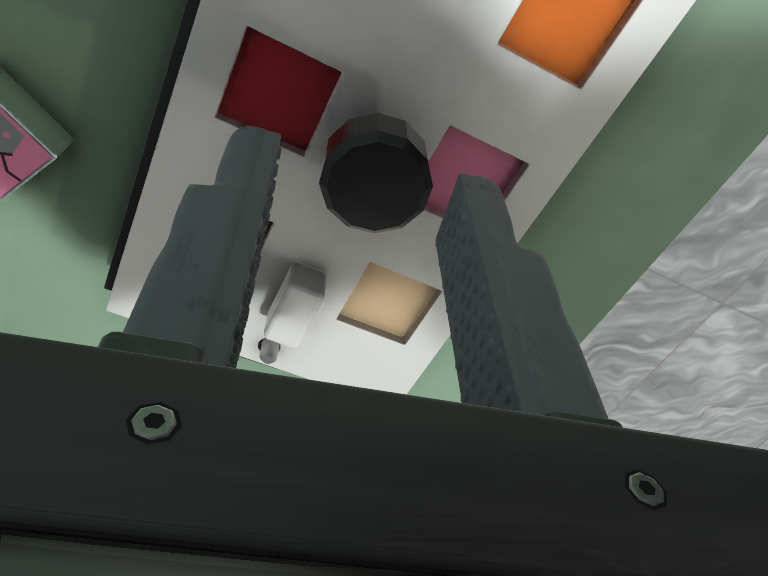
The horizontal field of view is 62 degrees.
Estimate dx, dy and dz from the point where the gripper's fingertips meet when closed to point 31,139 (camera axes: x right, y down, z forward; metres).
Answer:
(-0.100, -0.021, 0.038)

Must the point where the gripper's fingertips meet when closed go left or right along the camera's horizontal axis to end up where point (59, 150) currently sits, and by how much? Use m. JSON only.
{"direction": "left", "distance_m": 0.095}

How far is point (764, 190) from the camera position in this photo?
1.119 m

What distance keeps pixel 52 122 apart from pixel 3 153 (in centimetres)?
1.7

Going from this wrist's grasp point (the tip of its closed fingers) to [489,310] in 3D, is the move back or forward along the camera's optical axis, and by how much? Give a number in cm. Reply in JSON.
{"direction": "back", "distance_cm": 3.9}

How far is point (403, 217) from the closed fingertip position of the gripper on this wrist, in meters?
0.014

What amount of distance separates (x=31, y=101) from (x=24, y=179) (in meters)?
0.024

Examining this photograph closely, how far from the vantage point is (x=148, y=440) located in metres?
0.057

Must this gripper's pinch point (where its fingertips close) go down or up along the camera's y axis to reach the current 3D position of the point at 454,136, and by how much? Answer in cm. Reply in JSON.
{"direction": "up", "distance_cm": 1.9}

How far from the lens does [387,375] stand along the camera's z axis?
8.99 inches

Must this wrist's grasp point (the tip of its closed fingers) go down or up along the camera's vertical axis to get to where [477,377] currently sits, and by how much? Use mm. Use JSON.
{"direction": "down", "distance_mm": 39}

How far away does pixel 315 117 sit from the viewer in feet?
0.573

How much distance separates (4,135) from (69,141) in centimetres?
1.8

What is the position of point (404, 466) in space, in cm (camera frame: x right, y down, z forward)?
(0.2, 1.7, 6.2)

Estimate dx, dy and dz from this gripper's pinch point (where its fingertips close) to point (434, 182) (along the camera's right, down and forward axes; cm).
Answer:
(2.0, -0.8, 3.6)

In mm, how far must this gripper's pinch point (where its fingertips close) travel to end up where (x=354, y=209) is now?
8

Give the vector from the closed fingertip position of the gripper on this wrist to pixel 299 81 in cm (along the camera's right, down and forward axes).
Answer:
(-1.7, -3.2, 1.8)

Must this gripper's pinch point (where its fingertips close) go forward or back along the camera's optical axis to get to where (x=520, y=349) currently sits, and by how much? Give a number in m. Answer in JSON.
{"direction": "back", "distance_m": 0.049}

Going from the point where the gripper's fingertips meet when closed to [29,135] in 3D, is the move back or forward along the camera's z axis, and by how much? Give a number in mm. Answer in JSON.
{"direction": "forward", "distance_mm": 37}

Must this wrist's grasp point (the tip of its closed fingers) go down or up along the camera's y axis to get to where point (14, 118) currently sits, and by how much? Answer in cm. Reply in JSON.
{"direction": "up", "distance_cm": 2.6}
